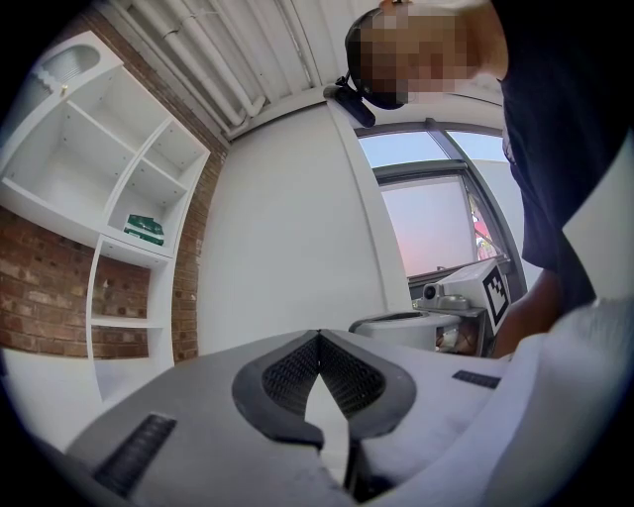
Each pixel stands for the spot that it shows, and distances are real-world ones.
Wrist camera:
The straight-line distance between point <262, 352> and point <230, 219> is 107.2 cm.
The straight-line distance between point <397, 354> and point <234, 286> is 86.8 cm.
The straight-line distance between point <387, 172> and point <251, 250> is 109.3 cm.
